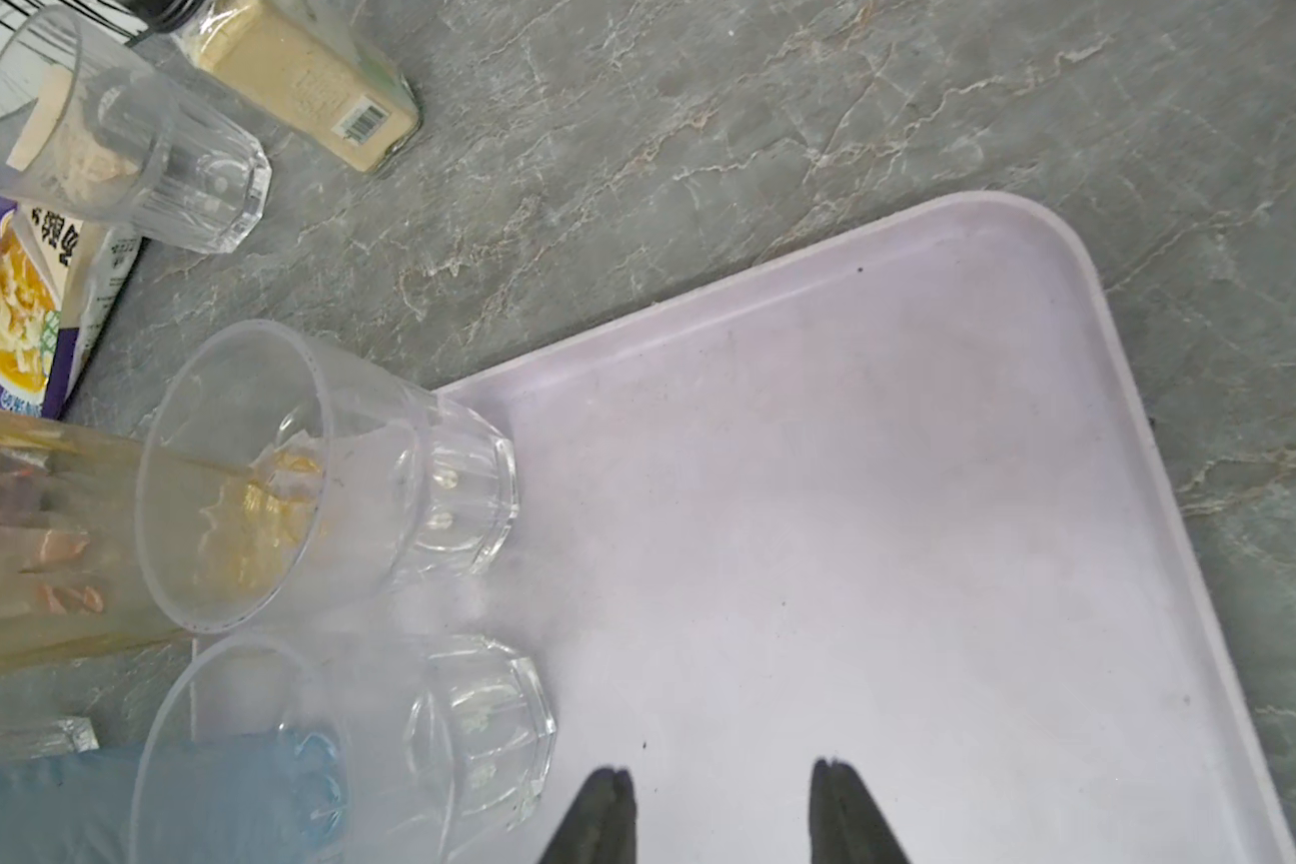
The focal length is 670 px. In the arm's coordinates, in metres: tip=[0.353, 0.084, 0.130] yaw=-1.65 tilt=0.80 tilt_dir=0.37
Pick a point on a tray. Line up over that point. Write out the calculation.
Tray: pixel (849, 545)
Spot straight below the gripper: (872, 683)
Error right in the picture ≈ -0.004 m
Error up in the picture ≈ 0.038 m
Picture right, in the arm's axes = (cos(yaw), sin(yaw)) = (cos(-1.65), sin(-1.65)) = (-0.079, -0.997)
Picture up, in the arm's axes = (-sin(yaw), cos(yaw)) = (0.997, -0.079)
Move = error right * picture right + error up * picture up = -0.004 * (-0.079, -0.997) + 0.038 * (0.997, -0.079) = (0.038, 0.001) m
Target = tip + move = (0.353, 0.084) + (0.038, 0.001) = (0.391, 0.085) m
Length of the move = sqrt(0.038^2 + 0.001^2) = 0.038 m
Lined up before the move (within 0.02 m)? 0.038 >= 0.02, so no
